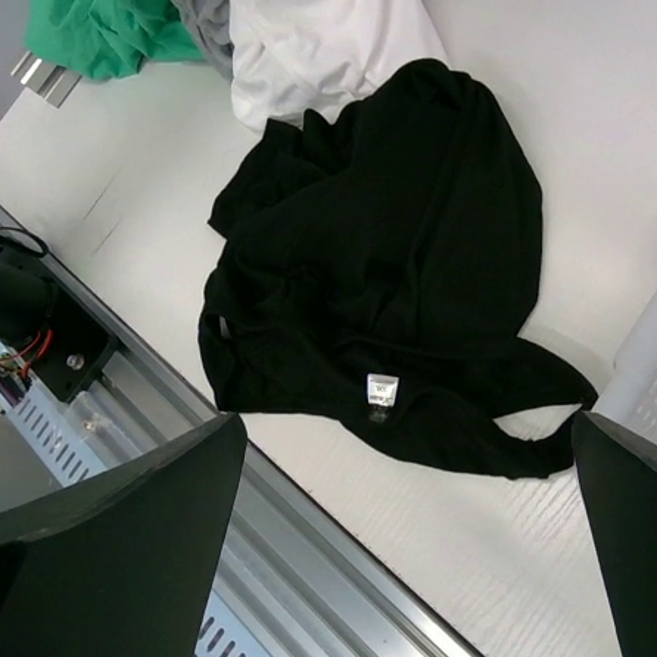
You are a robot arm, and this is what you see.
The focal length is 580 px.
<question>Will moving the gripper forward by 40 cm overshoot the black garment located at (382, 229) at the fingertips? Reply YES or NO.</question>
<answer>YES</answer>
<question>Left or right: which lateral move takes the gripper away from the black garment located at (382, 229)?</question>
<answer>right</answer>
